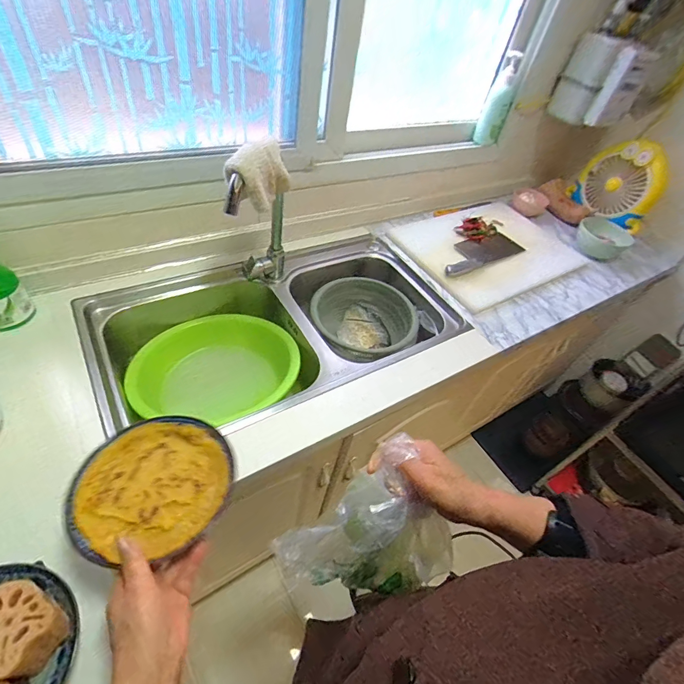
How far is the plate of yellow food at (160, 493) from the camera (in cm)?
43.4
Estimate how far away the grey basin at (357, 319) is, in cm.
96.3
